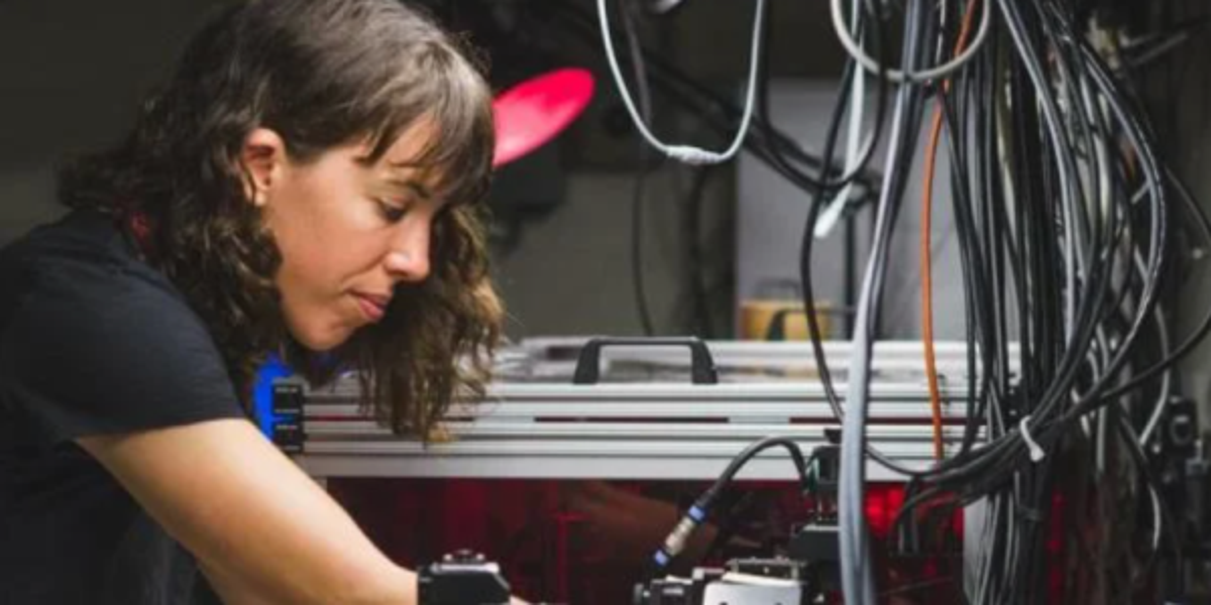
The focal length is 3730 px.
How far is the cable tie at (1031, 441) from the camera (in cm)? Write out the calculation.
Endpoints: (1022, 417), (1039, 461)
Actual size ≈ 3.2 cm
Size in the image = √((1039 - 1022)² + (461 - 417)²) = 47 px
Depth = focal length · actual size / size in the image = 3730 · 3.2 / 47 = 254.0 cm
